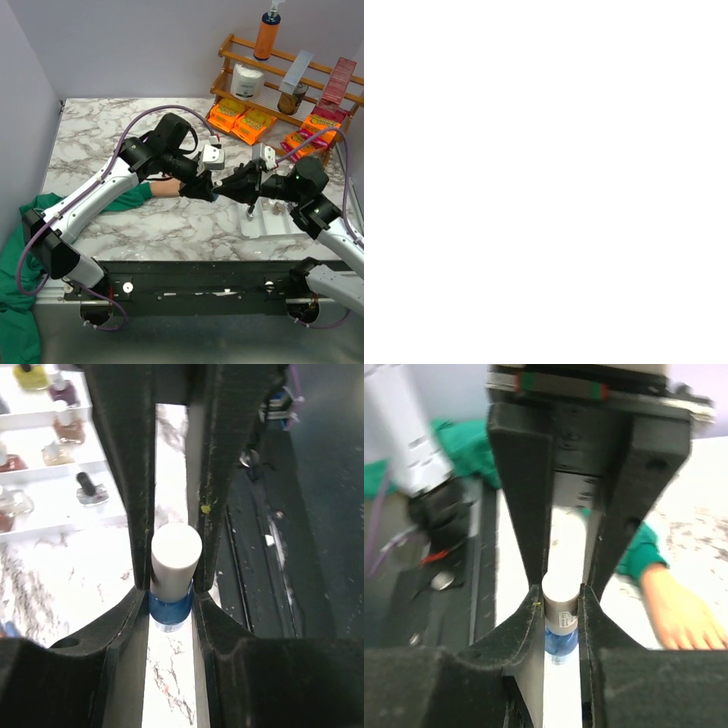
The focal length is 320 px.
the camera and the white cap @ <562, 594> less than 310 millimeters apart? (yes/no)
Yes

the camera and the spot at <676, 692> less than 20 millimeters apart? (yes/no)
No

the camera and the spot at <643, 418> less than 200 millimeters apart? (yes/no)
Yes

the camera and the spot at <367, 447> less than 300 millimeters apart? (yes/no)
No

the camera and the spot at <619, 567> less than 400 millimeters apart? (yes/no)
No

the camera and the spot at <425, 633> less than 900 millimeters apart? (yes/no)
Yes

